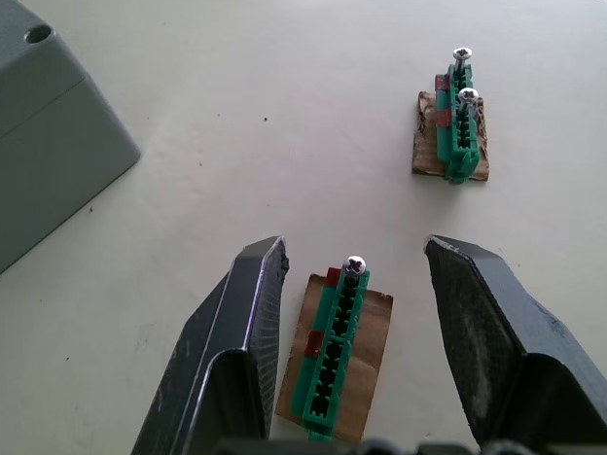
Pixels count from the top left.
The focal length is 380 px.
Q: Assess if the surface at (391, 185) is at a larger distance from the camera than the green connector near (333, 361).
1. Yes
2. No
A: 1
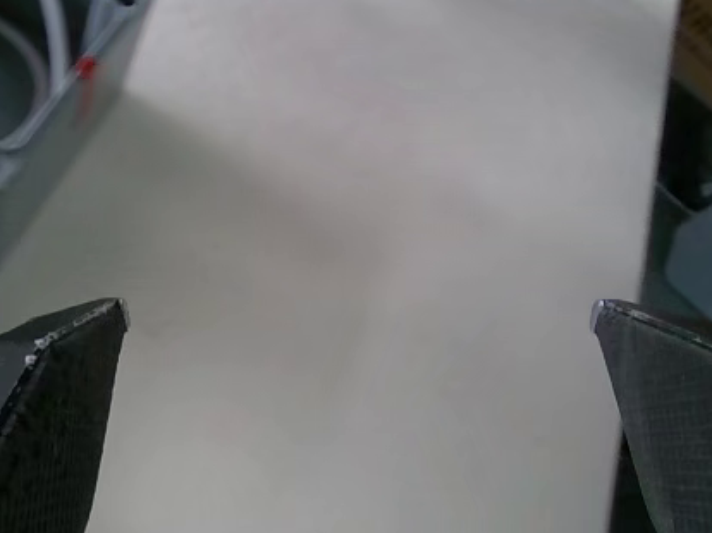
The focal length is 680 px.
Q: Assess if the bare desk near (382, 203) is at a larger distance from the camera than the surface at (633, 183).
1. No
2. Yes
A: 1
